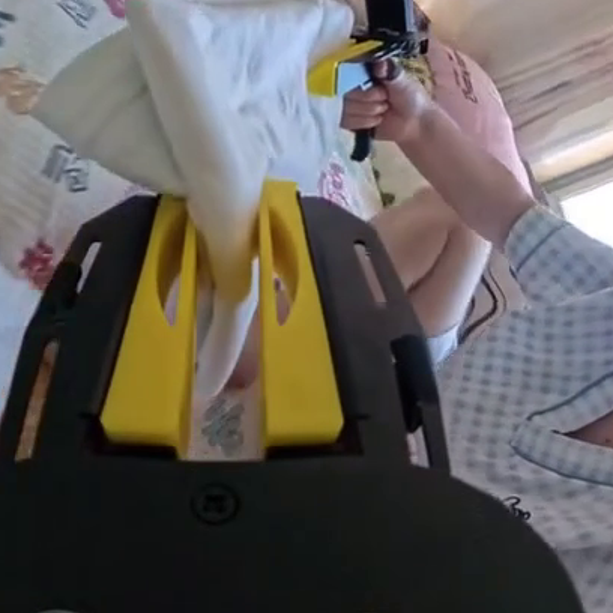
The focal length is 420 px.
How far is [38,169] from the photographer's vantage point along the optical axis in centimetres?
37.5

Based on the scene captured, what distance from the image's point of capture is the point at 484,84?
69.37 inches

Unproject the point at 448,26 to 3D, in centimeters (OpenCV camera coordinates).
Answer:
(95.5, -161.9, 214.4)

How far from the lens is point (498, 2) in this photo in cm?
202.1

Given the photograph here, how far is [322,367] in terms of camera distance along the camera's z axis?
79 mm

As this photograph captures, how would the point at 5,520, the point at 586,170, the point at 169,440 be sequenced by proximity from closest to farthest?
the point at 5,520
the point at 169,440
the point at 586,170

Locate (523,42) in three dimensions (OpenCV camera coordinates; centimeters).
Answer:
(150.8, -155.9, 221.9)

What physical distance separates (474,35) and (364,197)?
183.0cm

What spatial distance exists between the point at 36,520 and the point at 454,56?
7.378 feet

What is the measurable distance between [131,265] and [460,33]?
2.858 meters

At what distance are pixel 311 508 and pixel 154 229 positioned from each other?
7.0 cm

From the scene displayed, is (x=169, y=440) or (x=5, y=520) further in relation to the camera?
(x=169, y=440)

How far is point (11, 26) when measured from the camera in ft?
1.131

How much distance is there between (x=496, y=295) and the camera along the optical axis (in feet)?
4.535

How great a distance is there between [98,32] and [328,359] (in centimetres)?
60.2

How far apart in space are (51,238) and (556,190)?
7.896ft

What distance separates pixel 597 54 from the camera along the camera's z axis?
5.811 feet

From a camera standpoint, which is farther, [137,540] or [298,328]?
[298,328]

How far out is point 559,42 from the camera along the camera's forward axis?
6.483 feet

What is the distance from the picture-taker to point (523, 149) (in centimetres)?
196.9

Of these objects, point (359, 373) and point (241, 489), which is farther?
point (359, 373)

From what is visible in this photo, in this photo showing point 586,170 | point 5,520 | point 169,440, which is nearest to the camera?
point 5,520

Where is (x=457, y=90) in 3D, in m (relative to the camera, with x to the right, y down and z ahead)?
(0.714, -0.903, 1.673)
